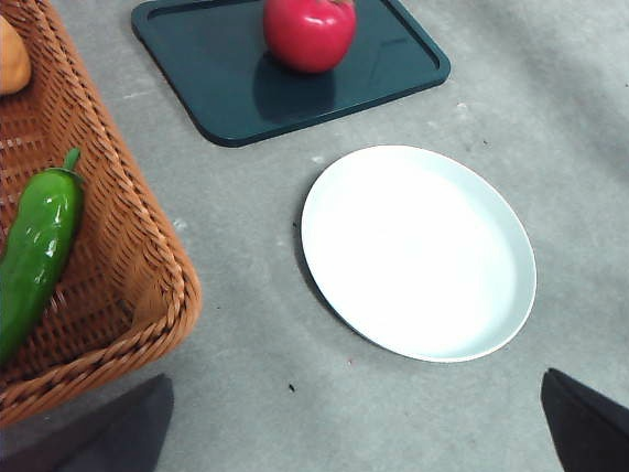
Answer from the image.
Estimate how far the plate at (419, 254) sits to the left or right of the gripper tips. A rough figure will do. 5 centimeters right.
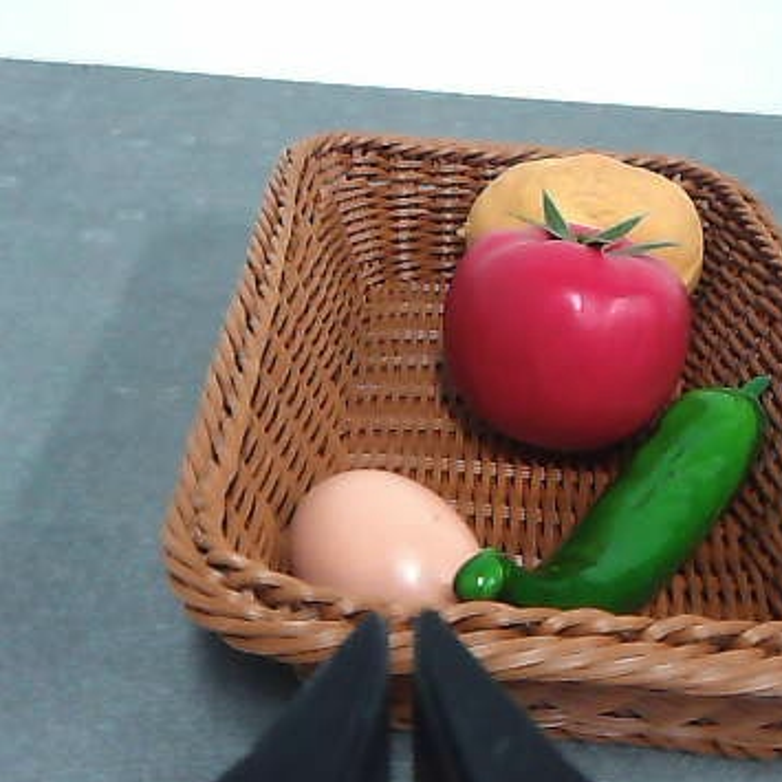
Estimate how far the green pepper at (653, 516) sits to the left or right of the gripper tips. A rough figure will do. 7 centimeters right.
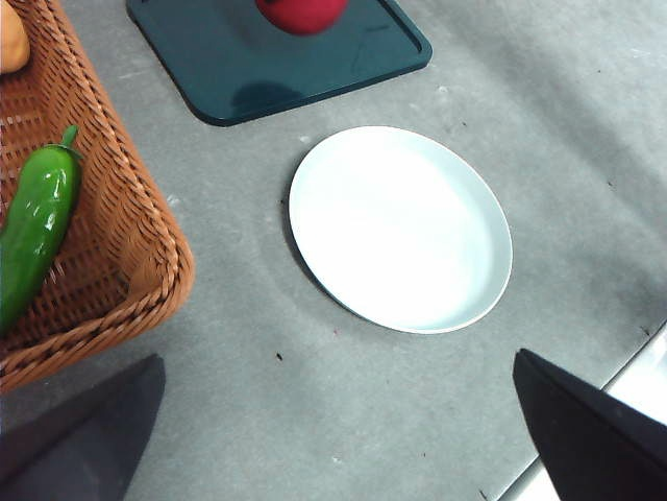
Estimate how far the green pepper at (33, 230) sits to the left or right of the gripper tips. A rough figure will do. 17 centimeters left.
